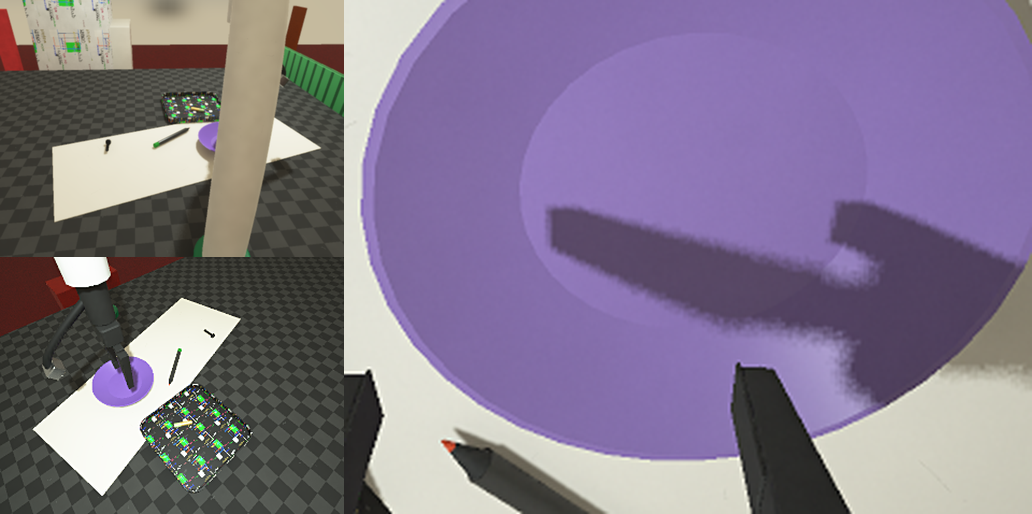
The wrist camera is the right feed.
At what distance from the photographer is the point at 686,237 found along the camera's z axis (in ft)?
0.667

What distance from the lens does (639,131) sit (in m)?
0.180

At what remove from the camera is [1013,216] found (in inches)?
7.41

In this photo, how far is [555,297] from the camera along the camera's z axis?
0.209m

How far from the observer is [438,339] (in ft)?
0.627

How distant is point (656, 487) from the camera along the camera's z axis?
0.278 meters

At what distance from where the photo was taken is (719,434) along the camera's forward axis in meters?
0.229
